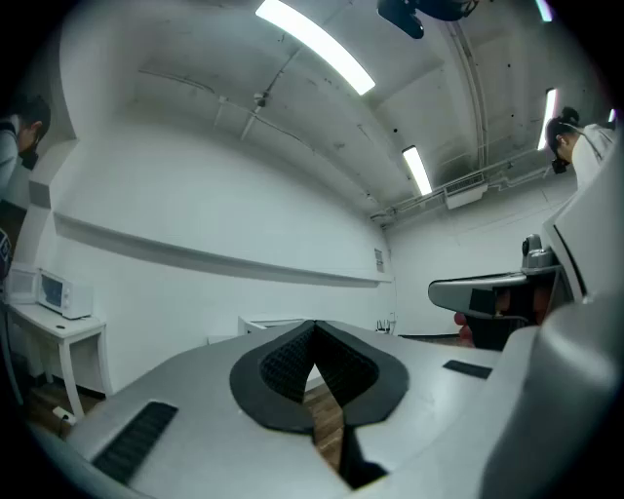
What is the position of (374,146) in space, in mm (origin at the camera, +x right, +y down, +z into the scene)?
(971, -1606, 1940)

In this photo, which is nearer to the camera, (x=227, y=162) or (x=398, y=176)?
(x=227, y=162)

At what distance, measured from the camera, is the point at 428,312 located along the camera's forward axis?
2589mm

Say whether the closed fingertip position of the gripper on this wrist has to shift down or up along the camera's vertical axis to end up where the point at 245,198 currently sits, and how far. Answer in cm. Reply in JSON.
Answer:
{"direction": "up", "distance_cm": 59.8}

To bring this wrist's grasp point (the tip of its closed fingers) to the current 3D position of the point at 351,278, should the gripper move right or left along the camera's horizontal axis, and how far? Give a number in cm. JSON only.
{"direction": "right", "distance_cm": 63.5}

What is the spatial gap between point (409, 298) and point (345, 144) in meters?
3.454

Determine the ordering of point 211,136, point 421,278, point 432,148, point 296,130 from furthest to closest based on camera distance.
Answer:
point 421,278 > point 432,148 > point 296,130 > point 211,136

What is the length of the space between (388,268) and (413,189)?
193.3cm

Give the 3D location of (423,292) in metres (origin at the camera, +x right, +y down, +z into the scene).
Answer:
(2.498, 1.004, 2.795)

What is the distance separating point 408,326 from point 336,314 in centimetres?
216.3

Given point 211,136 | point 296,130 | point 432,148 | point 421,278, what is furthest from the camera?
point 421,278

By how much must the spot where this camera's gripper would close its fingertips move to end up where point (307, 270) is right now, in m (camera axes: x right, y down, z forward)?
(-0.074, 0.214, 1.665)

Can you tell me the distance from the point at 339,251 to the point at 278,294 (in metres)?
1.169

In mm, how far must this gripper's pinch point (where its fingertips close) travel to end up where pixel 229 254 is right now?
1348

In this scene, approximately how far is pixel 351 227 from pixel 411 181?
1488mm

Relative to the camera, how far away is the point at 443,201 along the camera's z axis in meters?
2.794

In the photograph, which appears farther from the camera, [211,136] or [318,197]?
[318,197]

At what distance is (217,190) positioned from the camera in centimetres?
127.2

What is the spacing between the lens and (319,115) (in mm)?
1525

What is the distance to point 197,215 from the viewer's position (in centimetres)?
109.8

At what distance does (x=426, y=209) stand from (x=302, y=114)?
348.6 cm

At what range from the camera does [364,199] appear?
2910mm

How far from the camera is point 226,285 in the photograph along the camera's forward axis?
126.5cm

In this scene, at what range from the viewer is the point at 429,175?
2433 millimetres

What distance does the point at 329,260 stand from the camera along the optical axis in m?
2.063

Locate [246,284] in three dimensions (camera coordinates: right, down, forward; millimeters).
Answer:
(-676, 360, 1390)
